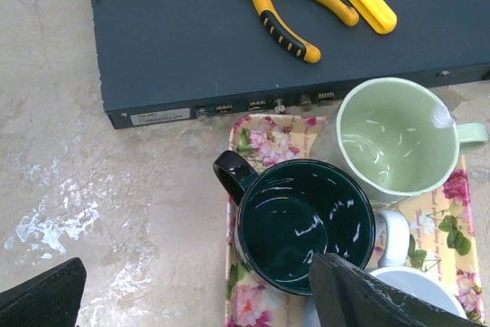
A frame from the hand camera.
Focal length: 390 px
Operator: Does the tray at pixel (260, 143) lie on the left-hand or right-hand side of the gripper?
[1] right [2] left
Robot: [1]
Operator: What's the lateral misalignment of the dark teal cup at pixel (300, 225) relative to the jaws?
[1] right 7.0 cm [2] left 7.0 cm
Robot: [1]
Operator: From the fingertips, how far forward (along the gripper axis) is the tray at pixel (260, 143)?
[1] 18.9 cm [2] 4.2 cm [3] 8.9 cm [4] 2.0 cm
Robot: [1]
Operator: find the forward offset of the dark teal cup at pixel (300, 225) from the fingertips along the gripper's axis
[1] 7.9 cm [2] 3.6 cm [3] 5.3 cm [4] 11.6 cm
Robot: [4]
